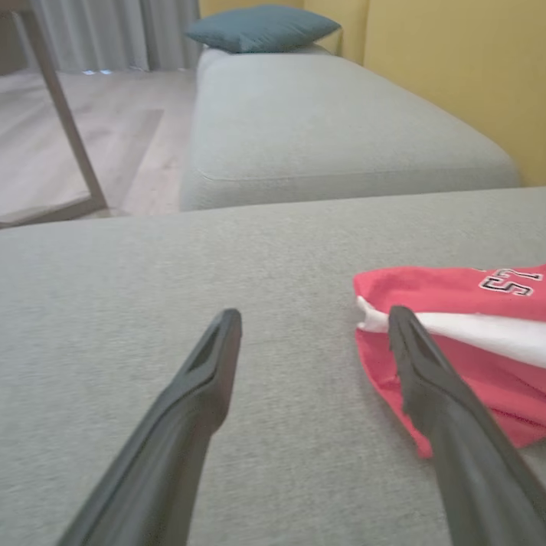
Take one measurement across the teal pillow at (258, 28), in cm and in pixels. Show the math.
Physical size ≈ 60.9 cm
Edge pixels: (189, 28), (338, 28)
Size in pixels = 338 − 189 = 149 px
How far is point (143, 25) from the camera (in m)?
2.879
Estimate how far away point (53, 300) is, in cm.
25.7
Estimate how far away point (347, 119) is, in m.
0.646
